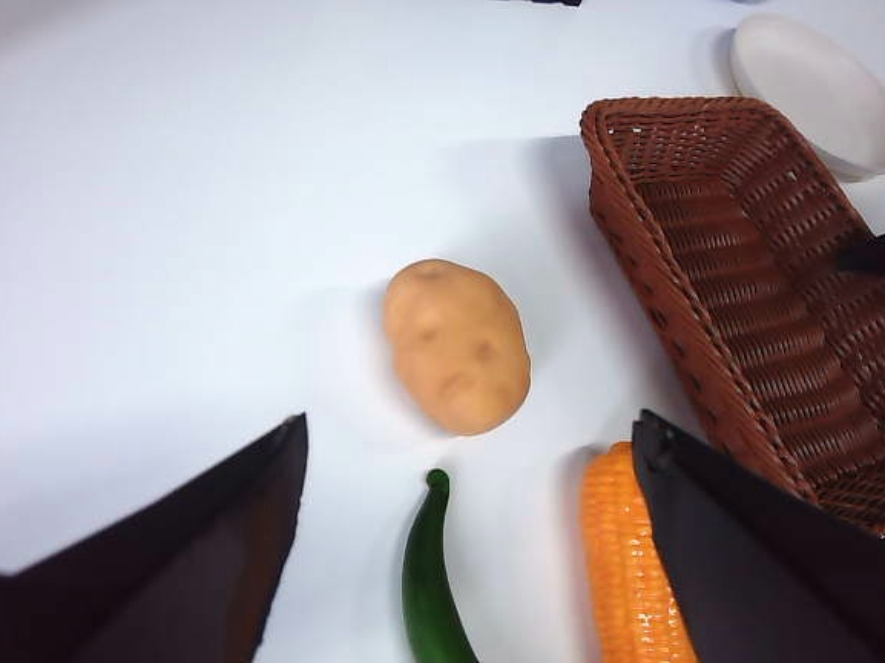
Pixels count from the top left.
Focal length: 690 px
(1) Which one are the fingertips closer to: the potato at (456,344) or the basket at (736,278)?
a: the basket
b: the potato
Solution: b: the potato
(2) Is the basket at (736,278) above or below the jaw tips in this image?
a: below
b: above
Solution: b: above
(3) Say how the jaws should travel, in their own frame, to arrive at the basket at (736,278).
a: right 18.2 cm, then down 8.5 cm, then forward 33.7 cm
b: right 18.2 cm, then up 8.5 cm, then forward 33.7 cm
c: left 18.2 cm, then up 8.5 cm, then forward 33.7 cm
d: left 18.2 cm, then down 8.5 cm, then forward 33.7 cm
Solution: a: right 18.2 cm, then down 8.5 cm, then forward 33.7 cm
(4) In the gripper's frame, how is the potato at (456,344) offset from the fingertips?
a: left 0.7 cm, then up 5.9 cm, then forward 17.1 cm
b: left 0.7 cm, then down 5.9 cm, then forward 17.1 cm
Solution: b: left 0.7 cm, then down 5.9 cm, then forward 17.1 cm
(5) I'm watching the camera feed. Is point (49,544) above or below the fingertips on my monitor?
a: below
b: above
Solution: a: below
